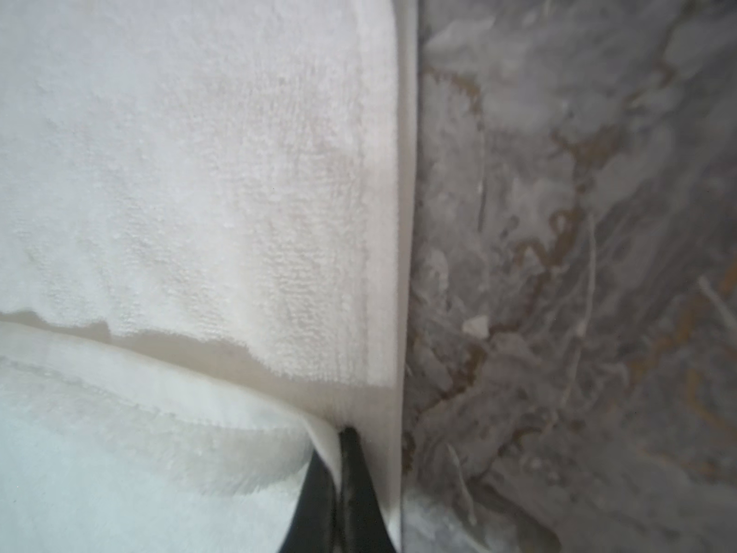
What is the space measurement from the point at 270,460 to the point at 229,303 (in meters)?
0.051

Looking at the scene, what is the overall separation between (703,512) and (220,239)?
128mm

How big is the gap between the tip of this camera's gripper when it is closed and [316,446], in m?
0.008

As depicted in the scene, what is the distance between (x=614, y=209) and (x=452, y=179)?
0.108 ft

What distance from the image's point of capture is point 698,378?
0.234 feet

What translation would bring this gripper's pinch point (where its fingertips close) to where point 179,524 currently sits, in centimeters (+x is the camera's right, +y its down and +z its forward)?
(-5.8, 3.6, 1.3)

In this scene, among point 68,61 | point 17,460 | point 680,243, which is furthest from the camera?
point 17,460

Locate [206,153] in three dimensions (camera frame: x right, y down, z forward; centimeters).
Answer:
(-4.6, -3.2, 8.2)

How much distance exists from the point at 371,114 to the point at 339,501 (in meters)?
0.086

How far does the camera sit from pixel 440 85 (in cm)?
7.4

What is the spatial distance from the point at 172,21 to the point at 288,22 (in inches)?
1.40

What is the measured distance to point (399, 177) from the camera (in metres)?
0.075

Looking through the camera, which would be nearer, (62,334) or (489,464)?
(489,464)

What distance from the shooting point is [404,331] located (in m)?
0.085

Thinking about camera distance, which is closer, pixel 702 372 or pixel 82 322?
pixel 702 372

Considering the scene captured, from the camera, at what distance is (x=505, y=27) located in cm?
6.9

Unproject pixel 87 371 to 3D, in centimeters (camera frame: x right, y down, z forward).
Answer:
(-10.6, 3.3, 10.6)

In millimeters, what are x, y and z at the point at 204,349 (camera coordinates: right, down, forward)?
(-53, 22, 94)

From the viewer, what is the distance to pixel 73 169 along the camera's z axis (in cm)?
9.7

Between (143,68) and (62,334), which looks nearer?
(143,68)

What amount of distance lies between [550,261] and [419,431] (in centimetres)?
5.5

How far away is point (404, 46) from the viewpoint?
0.237 feet

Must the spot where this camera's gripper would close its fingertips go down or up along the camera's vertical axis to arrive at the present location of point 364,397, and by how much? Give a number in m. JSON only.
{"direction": "up", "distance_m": 0.017}

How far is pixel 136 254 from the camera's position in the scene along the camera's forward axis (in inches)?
3.68

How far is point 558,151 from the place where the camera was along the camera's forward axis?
0.231ft

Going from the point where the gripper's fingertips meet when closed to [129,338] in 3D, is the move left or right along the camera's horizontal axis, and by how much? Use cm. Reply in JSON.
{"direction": "left", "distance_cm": 7.2}

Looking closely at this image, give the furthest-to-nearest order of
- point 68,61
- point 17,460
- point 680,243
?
point 17,460, point 68,61, point 680,243
